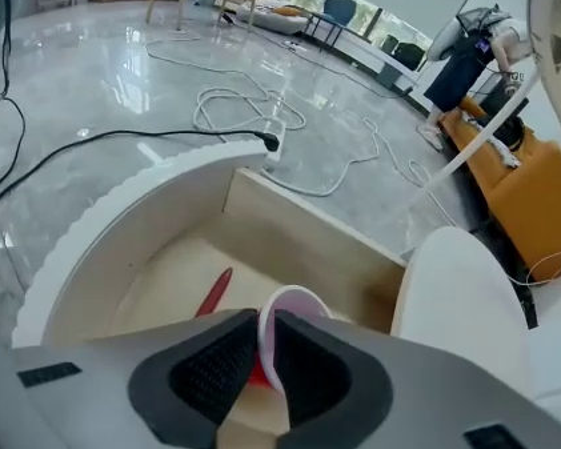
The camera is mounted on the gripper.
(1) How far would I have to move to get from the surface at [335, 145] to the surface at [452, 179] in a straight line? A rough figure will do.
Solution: 104 cm
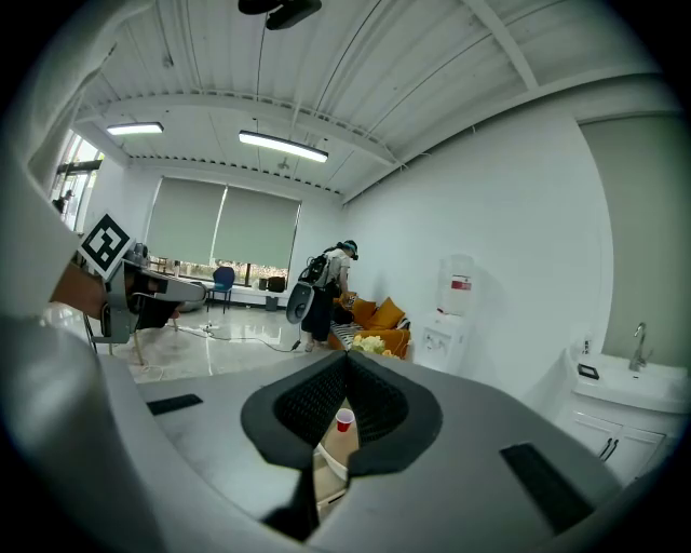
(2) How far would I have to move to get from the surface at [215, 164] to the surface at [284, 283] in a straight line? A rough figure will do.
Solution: 305 cm
